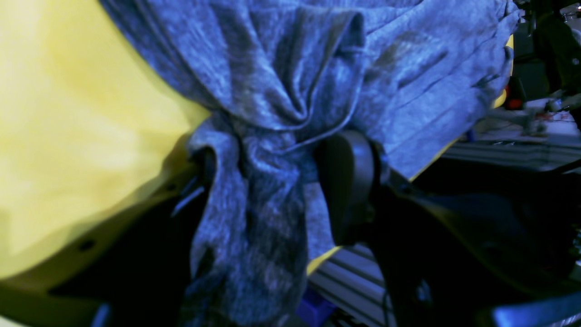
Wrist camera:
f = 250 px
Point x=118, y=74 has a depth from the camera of 0.091 metres.
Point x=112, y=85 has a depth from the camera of 0.092 metres.
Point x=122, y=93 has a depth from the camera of 0.094 metres.
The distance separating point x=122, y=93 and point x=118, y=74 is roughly 0.007 metres.
